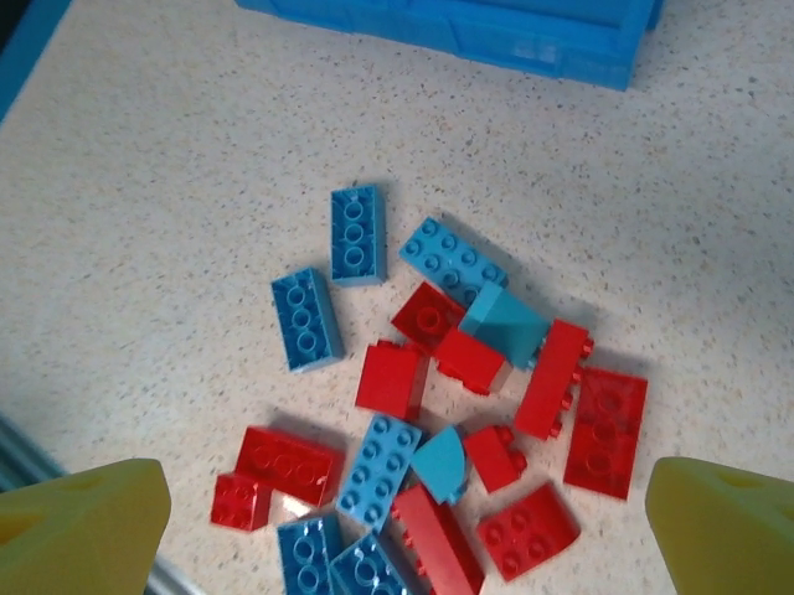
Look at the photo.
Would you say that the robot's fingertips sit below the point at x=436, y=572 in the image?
no

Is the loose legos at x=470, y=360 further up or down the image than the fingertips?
up

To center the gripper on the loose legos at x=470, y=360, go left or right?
right

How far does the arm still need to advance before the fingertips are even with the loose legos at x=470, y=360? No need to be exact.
roughly 135 mm

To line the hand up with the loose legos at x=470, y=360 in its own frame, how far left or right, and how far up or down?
34 mm right, 60 mm down

